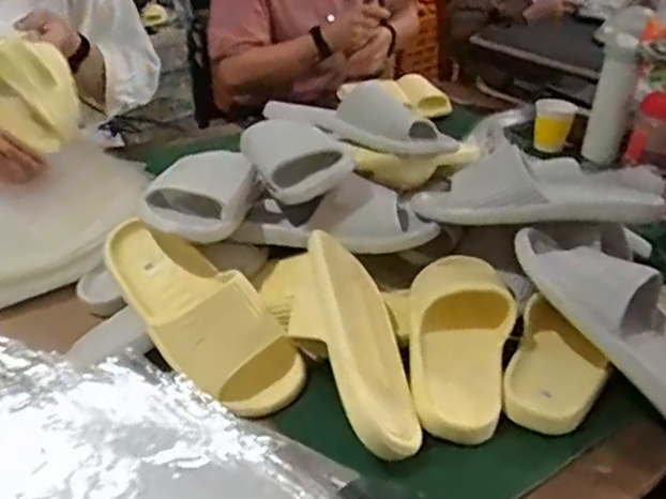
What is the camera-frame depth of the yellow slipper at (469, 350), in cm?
70.8
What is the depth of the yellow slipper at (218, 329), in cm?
68.7
